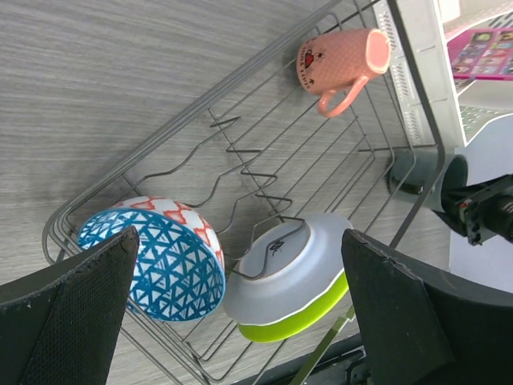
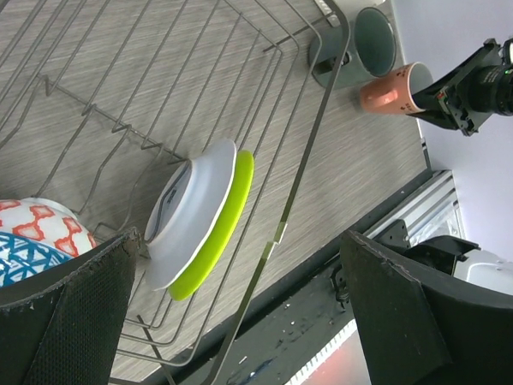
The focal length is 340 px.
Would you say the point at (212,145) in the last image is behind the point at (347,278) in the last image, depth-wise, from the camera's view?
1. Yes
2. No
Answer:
1. Yes
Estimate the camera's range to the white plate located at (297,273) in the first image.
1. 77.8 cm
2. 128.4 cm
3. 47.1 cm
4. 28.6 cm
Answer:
4. 28.6 cm
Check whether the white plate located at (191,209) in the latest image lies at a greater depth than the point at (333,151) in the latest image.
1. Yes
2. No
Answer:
2. No
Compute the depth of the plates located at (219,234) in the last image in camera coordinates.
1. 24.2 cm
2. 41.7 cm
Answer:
1. 24.2 cm
